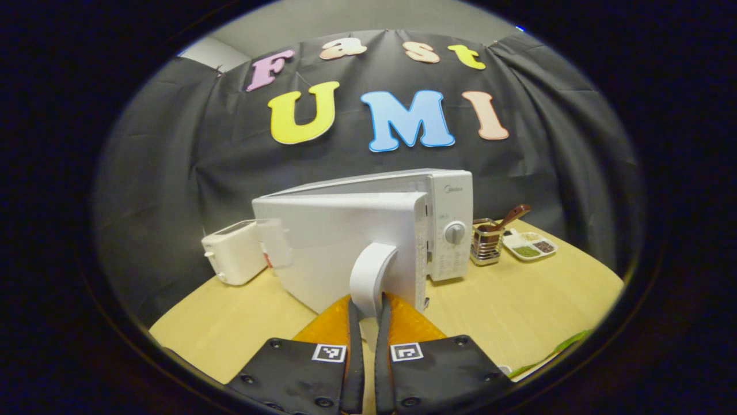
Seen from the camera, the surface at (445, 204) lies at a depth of 12.5 inches.
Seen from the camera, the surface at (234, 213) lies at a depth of 29.1 inches.
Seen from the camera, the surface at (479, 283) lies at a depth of 13.6 inches.
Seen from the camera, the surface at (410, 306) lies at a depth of 4.4 inches.
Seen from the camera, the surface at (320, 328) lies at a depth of 3.3 inches.
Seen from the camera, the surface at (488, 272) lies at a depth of 14.8 inches.
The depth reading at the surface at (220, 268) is 15.8 inches.
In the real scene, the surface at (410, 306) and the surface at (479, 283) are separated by 13.8 inches, point to point.
